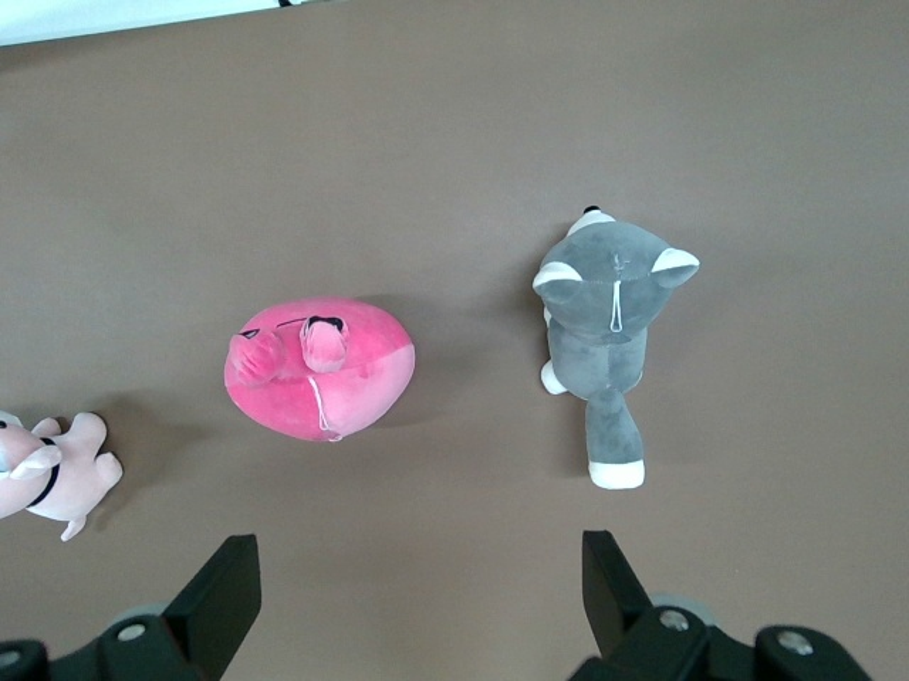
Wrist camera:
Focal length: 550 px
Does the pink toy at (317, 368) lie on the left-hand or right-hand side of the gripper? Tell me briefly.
It's left for the pink toy at (317, 368).
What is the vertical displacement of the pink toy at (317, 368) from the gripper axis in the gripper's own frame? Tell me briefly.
Offset is 0.5 cm up.
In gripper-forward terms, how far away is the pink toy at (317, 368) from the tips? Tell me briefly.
About 29.6 cm.
